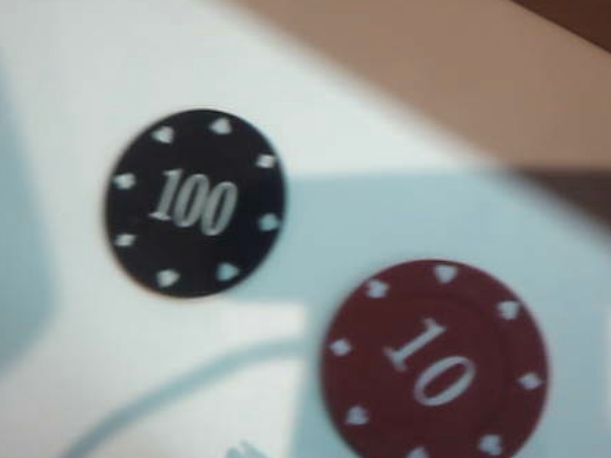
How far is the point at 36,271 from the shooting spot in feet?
0.424

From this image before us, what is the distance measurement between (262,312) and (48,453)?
0.052 metres

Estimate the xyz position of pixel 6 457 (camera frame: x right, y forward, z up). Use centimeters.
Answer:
(-6.1, 12.3, -4.6)

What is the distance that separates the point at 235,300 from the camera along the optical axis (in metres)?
0.121

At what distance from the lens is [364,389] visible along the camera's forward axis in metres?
0.113

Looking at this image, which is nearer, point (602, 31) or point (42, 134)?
point (602, 31)

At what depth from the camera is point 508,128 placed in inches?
4.65

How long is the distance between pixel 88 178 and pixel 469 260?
7.9cm

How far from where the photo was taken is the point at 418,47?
0.124 meters

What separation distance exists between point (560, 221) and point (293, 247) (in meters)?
0.048

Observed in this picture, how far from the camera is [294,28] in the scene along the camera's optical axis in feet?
0.423

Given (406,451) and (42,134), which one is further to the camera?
(42,134)

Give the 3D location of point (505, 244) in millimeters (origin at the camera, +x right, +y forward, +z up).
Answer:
(36, 115, -3)

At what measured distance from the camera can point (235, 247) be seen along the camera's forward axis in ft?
0.400

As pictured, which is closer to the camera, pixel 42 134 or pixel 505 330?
pixel 505 330

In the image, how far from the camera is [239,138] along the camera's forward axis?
126 millimetres

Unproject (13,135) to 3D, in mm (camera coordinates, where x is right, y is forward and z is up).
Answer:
(-65, 136, 21)

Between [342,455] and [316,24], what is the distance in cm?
8.4

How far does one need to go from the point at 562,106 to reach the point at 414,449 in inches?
2.62

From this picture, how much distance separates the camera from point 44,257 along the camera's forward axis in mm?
130

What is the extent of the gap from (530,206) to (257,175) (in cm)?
5.1
